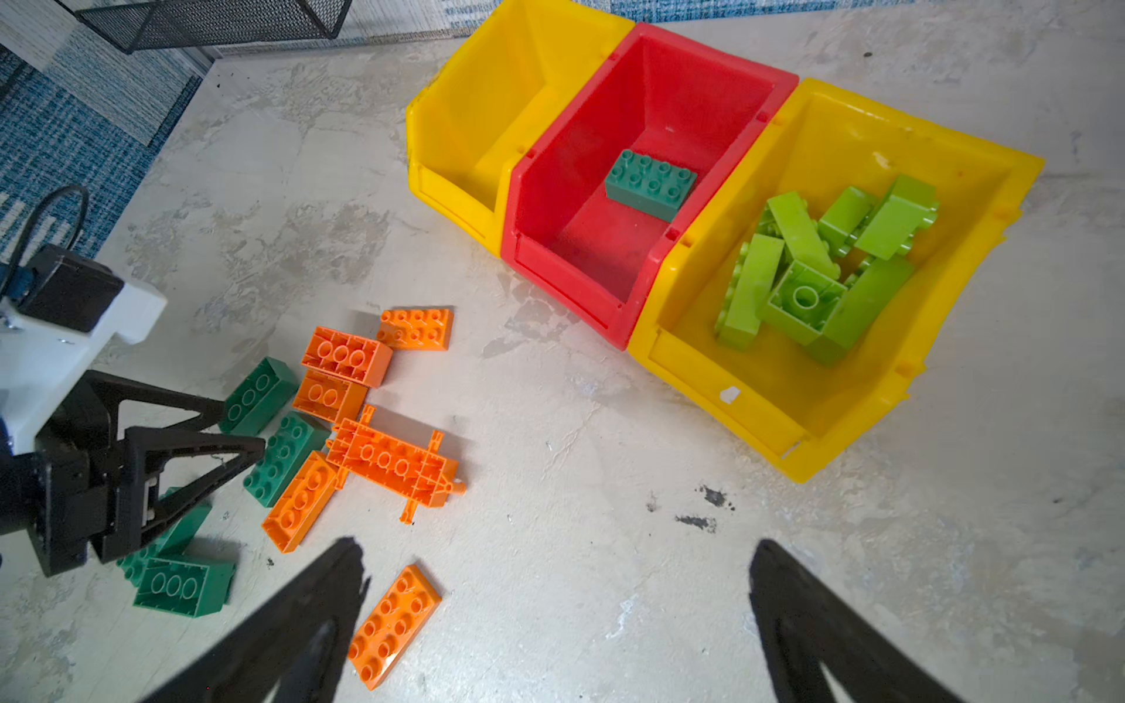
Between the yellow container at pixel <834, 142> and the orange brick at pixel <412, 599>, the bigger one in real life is the yellow container.
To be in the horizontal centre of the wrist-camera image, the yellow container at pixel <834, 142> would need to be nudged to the left.
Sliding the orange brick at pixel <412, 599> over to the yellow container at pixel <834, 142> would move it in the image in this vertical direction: up.
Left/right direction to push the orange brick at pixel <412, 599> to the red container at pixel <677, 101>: right.
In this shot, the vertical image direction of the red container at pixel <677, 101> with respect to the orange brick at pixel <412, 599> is up.
